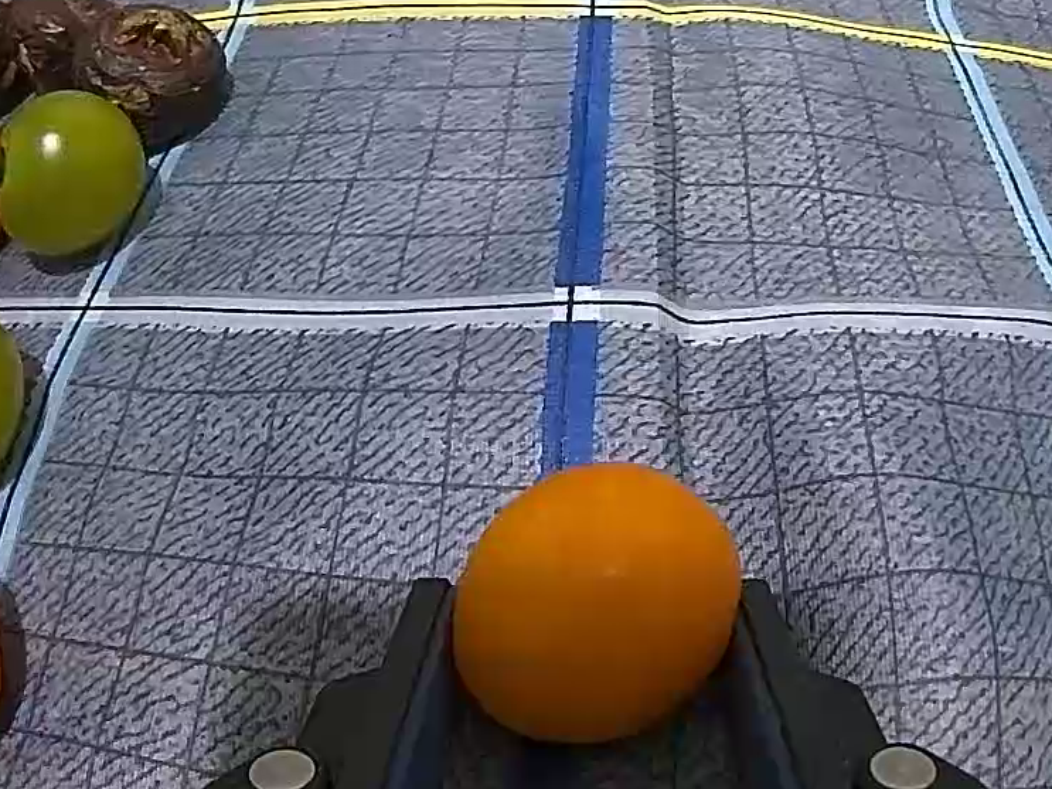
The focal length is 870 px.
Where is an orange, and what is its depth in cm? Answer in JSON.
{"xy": [596, 594], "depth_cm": 9.9}
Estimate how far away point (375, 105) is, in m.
0.200
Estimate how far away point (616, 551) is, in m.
0.101
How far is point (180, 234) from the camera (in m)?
0.176
